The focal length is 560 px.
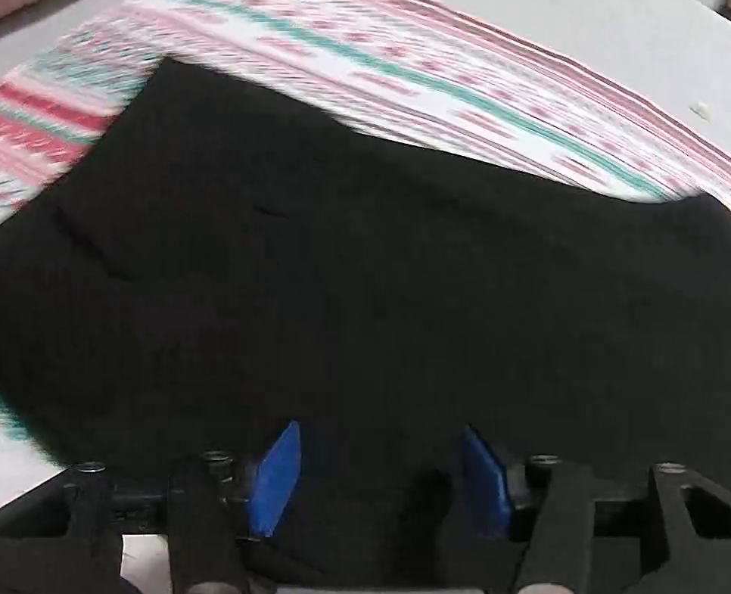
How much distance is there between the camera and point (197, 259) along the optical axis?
0.185 m

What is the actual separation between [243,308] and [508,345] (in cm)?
9.2

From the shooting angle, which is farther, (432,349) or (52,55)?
(52,55)

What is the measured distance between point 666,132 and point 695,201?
0.348 ft

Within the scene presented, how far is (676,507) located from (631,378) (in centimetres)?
13.4

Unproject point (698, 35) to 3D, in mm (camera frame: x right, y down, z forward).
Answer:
(483, -386, 646)

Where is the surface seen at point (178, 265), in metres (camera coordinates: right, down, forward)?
(-0.063, -0.011, 0.182)

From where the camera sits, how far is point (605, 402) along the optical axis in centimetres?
18.9

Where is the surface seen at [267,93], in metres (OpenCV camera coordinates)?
(-0.046, -0.094, 0.244)

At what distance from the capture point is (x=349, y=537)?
14.3 centimetres

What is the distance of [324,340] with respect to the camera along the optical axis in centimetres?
17.9

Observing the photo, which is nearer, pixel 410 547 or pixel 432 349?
pixel 410 547

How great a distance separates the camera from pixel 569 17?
0.471 meters

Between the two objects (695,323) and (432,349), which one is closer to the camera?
(432,349)

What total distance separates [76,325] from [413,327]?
0.111 metres

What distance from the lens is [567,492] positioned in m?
0.086

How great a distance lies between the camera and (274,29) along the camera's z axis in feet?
1.003

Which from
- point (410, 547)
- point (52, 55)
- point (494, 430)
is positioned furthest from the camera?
point (52, 55)

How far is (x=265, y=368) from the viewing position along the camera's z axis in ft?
0.551

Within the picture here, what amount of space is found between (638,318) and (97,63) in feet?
0.945

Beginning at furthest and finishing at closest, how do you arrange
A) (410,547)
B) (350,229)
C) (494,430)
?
(350,229) > (494,430) > (410,547)

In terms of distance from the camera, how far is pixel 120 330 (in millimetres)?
161

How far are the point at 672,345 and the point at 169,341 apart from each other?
0.651 ft
